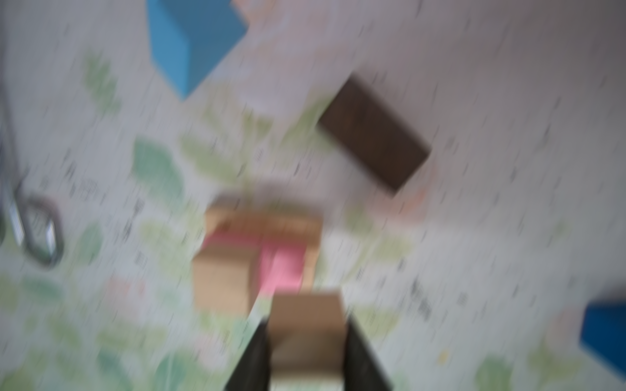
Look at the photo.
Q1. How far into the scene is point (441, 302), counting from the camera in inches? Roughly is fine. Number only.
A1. 6

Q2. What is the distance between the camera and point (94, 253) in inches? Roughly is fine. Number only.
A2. 7

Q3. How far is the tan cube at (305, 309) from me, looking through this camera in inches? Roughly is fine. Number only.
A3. 3

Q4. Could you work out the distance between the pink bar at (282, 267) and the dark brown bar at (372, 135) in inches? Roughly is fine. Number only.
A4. 3

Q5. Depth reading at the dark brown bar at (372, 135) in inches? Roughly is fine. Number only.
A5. 5

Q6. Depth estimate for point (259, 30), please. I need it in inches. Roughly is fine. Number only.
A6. 5

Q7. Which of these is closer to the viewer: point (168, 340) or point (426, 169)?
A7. point (426, 169)

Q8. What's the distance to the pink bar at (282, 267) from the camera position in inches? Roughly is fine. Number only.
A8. 5

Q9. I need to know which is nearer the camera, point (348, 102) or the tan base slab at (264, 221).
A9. point (348, 102)

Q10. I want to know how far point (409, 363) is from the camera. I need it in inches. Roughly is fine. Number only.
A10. 7

